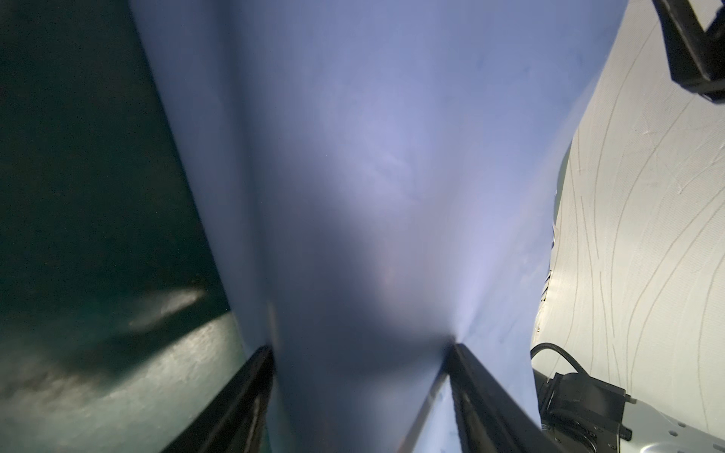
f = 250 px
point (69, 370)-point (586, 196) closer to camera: point (69, 370)
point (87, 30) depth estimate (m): 0.07
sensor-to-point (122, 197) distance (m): 0.08
